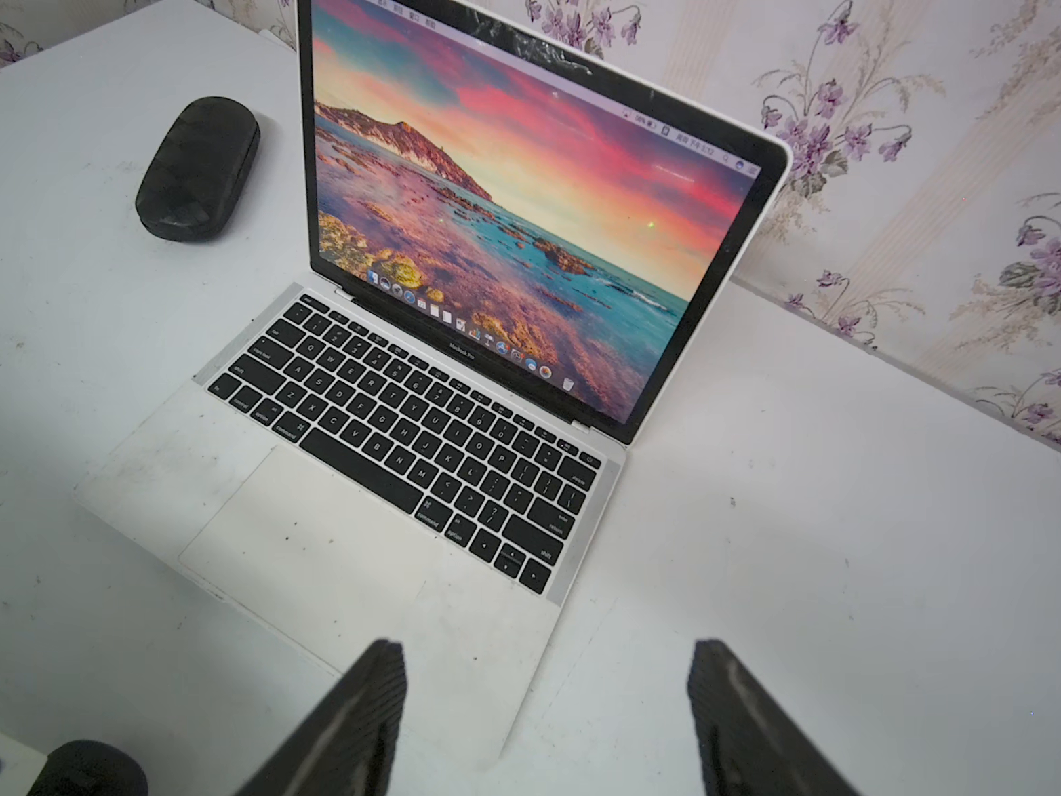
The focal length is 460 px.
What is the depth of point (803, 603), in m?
0.322
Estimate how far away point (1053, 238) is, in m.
0.345
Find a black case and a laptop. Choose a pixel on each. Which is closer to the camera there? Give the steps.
Black case: at (198, 171), depth ~ 38.9 cm
Laptop: at (375, 472), depth ~ 31.9 cm
Compare the depths: 31.9 < 38.9
Closer to the camera: laptop
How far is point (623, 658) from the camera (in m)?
0.292
